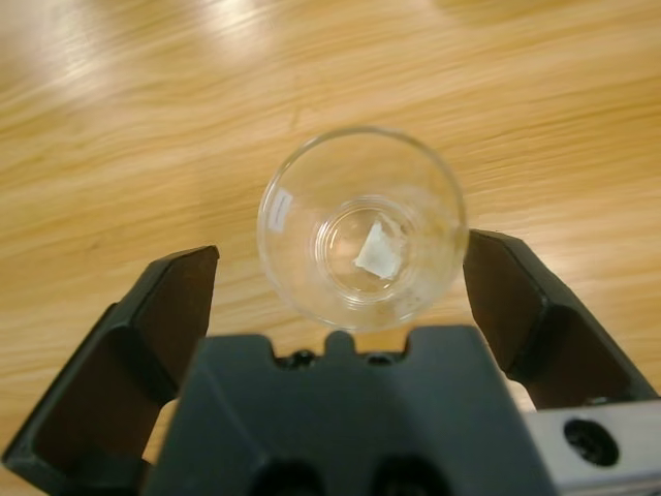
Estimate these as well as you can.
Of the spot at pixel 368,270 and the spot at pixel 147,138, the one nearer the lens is the spot at pixel 368,270.
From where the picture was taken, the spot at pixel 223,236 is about 7.9 inches away.
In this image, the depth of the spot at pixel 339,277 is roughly 7.3 inches.
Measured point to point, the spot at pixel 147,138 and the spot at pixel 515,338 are 9.7 inches apart.
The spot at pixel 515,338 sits 3.2 inches from the camera.
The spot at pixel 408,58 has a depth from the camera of 7.4 inches.
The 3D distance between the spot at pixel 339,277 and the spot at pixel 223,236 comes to 3.2 inches.
